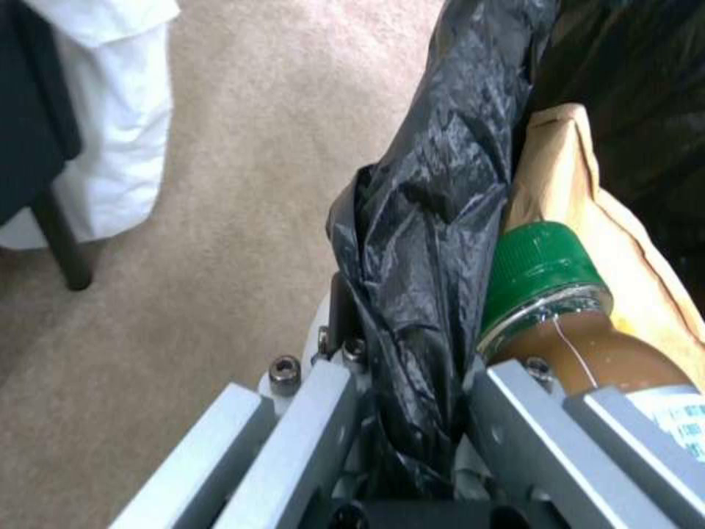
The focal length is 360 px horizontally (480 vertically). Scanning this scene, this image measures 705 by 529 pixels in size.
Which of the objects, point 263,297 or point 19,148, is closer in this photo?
point 19,148

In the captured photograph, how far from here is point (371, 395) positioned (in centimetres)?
9.4

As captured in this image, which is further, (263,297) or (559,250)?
(263,297)

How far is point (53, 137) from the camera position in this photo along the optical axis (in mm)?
250

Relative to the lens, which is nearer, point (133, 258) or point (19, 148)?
point (19, 148)

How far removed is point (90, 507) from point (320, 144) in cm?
49.4

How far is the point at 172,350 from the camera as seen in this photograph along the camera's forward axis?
17.58 inches

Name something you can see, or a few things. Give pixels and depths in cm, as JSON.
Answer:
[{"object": "black bag", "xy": [434, 220], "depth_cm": 9.6}]

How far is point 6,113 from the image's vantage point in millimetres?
210

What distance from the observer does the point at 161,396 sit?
42.6cm

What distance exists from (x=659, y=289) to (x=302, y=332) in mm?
433

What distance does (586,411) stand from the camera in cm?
7.9

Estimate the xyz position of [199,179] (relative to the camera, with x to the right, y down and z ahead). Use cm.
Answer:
(-22.7, -9.1, 52.8)

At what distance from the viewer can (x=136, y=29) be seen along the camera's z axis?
24.7cm

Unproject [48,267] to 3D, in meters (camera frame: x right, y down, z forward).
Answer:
(-0.359, 0.005, 0.418)

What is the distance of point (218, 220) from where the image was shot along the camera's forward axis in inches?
20.56

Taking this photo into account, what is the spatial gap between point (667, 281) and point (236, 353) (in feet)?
1.462

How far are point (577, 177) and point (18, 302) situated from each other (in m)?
0.532
